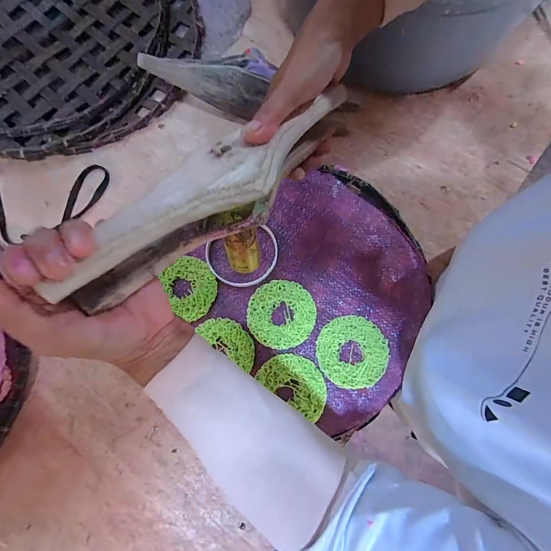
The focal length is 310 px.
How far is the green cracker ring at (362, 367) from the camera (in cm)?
35.3
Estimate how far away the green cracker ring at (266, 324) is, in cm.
36.9
